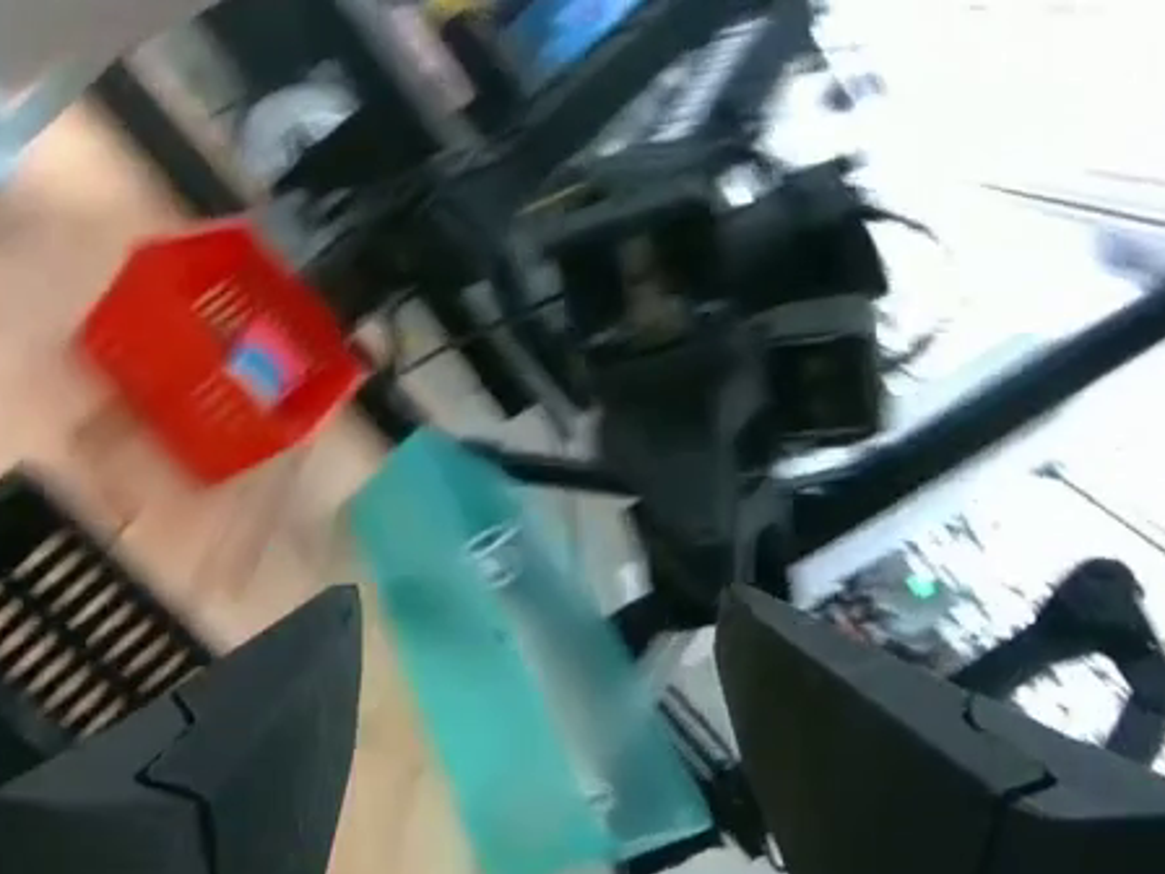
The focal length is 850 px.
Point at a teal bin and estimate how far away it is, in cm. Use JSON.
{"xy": [573, 789], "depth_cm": 38.0}
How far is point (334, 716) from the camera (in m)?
0.089
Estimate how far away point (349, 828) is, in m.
0.334
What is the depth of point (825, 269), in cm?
36.7
